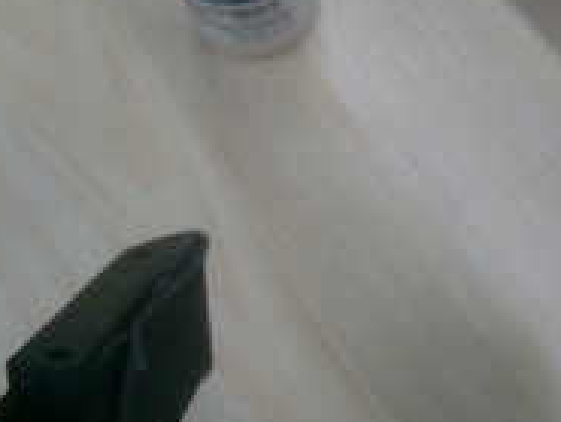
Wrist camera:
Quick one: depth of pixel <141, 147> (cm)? 16 centimeters.
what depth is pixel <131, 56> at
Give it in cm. 17 centimeters.
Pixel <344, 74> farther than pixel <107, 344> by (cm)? 9 centimeters.
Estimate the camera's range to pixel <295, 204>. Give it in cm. 15 centimeters.
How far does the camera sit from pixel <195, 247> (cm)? 10 centimeters.
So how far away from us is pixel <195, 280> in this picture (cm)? 9 centimeters.
